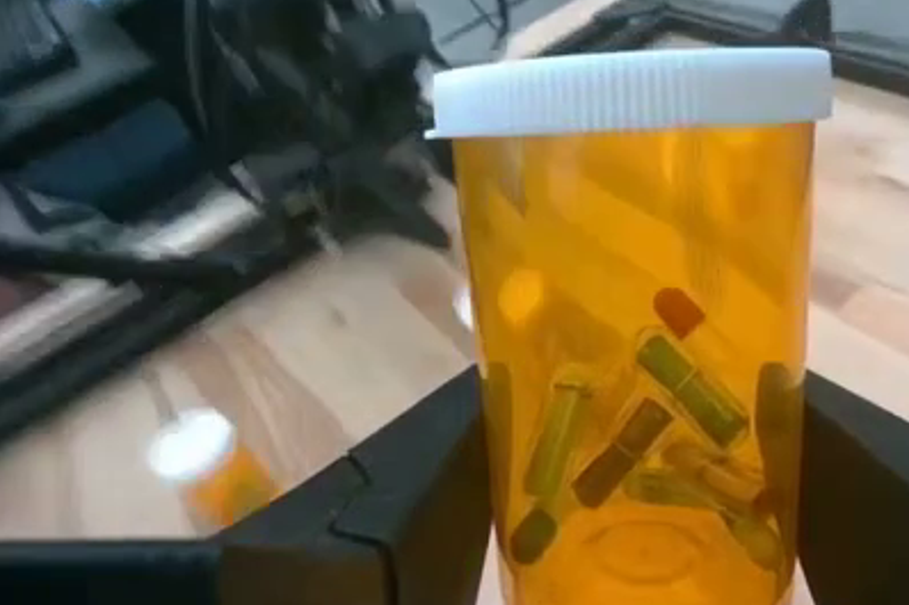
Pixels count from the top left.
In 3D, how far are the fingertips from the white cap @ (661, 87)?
5 centimeters away.
